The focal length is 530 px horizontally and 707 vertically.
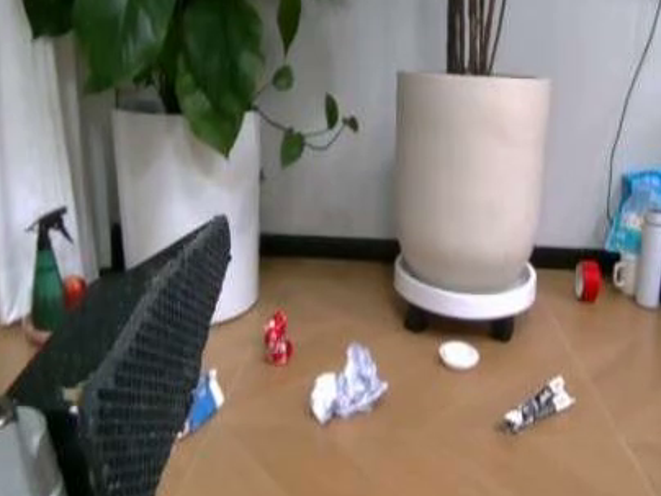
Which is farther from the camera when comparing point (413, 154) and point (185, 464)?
point (413, 154)

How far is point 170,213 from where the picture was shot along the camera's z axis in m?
1.333

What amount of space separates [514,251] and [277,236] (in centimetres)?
87.1

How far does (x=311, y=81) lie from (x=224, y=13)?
22.95 inches

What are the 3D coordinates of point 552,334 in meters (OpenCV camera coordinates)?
(0.588, 0.173, 1.340)

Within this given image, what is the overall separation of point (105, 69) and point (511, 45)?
1182 mm

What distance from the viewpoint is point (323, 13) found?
1.708m

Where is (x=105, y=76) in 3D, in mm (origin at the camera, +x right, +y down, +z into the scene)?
(-444, -259, 1114)

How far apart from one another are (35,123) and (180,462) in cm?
78.8

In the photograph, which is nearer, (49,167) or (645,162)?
(49,167)

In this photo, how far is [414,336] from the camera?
1342 millimetres

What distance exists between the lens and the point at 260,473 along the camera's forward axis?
93.8cm

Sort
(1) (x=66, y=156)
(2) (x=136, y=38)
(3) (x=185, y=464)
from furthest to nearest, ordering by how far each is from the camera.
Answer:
(1) (x=66, y=156)
(2) (x=136, y=38)
(3) (x=185, y=464)

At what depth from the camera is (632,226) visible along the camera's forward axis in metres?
1.542

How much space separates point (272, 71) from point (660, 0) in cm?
126.3

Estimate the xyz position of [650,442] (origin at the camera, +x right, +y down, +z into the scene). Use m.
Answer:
(0.623, 0.286, 0.959)

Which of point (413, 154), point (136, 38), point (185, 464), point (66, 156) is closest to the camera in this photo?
point (185, 464)

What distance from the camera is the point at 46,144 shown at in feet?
4.560

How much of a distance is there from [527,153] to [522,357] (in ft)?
1.224

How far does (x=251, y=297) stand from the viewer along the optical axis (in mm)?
1492

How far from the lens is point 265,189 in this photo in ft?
6.068

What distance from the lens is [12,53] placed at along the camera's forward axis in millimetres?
1324

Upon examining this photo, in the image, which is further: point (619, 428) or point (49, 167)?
point (49, 167)
